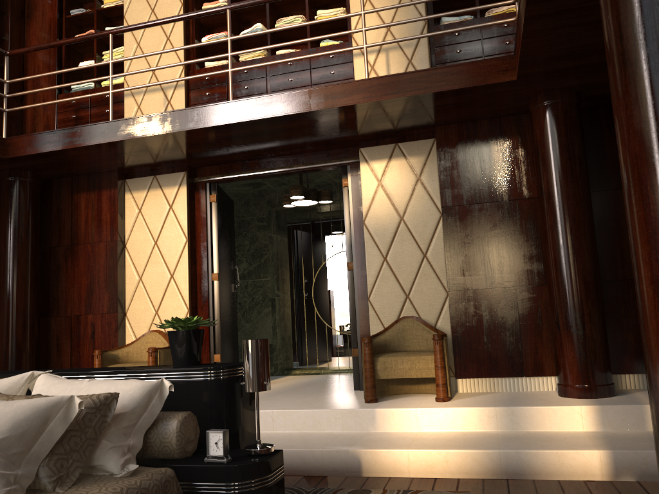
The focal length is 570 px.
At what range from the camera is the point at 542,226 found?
3.70 metres

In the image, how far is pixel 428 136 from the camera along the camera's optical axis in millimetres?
4351

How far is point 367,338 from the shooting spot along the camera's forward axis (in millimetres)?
3753

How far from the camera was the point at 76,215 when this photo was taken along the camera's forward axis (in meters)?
4.96

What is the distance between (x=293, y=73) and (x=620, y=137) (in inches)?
139

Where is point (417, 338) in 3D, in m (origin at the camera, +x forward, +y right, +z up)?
(4.01, 0.62, -0.65)

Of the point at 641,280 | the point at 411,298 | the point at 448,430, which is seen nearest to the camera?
the point at 641,280

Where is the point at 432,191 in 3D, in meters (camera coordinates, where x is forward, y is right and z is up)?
(4.26, 0.77, 0.42)

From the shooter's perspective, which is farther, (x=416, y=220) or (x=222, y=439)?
(x=416, y=220)

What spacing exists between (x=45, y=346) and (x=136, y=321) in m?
0.85

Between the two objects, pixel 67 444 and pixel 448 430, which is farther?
pixel 448 430

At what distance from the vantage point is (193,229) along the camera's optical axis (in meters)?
4.86

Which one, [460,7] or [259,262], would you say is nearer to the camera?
[460,7]

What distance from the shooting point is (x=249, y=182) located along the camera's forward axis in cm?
593

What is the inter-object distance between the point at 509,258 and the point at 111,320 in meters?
3.21

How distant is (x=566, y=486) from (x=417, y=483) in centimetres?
68

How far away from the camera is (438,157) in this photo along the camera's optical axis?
418 centimetres

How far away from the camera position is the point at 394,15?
4507 millimetres

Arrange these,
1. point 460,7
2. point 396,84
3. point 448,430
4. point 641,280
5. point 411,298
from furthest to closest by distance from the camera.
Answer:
point 460,7 > point 411,298 > point 396,84 > point 448,430 > point 641,280

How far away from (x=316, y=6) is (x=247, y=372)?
4028 mm

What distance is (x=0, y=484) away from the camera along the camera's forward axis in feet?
4.84

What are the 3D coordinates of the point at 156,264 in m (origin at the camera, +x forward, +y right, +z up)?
(4.80, -1.46, -0.15)

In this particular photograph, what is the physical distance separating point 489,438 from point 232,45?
3808 millimetres
